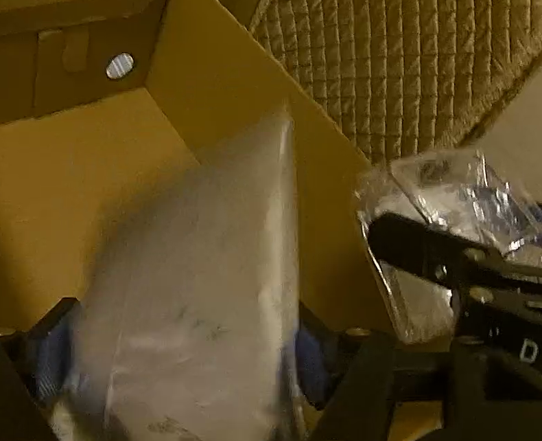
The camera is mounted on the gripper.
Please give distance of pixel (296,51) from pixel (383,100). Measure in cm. Close to 18.7 cm.
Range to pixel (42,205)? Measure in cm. 33.5 cm.
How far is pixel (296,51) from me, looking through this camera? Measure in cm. The depth is 83.3 cm.
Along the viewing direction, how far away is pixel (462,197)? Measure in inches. 8.0 in.
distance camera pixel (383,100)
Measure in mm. Close to 743 mm.
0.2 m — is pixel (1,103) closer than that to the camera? no
